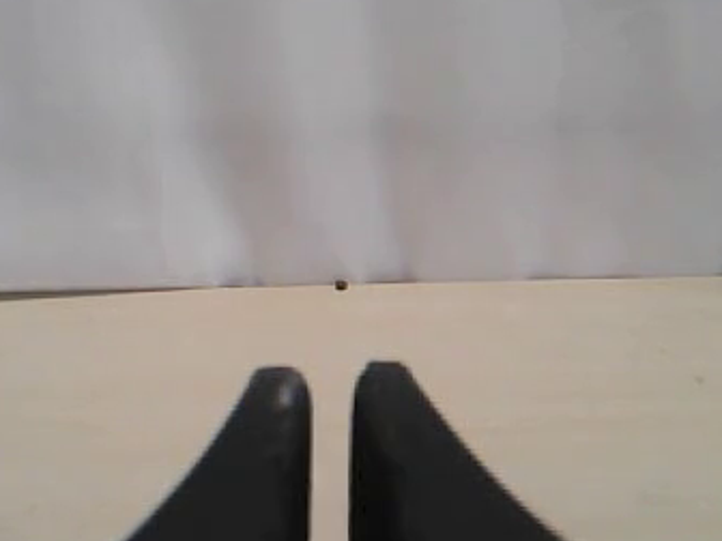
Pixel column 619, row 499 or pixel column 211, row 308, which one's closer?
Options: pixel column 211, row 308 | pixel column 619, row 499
pixel column 619, row 499

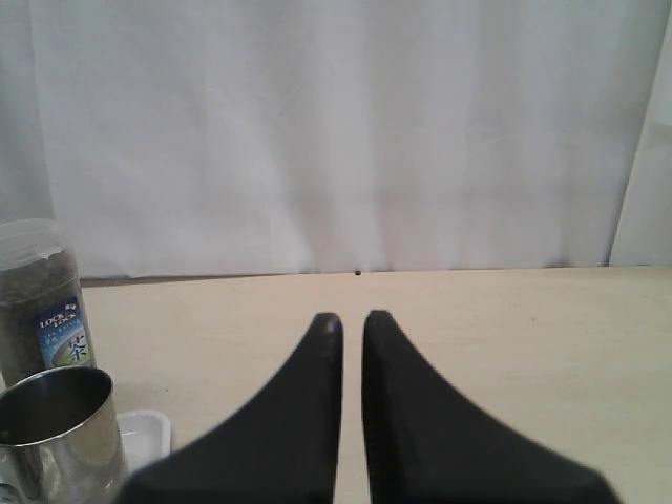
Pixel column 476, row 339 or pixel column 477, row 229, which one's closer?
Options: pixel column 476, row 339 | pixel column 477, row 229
pixel column 476, row 339

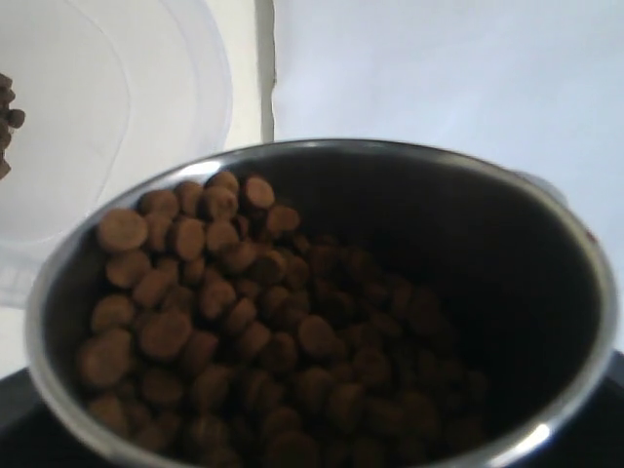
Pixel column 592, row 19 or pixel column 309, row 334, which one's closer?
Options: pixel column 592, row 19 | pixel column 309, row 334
pixel column 309, row 334

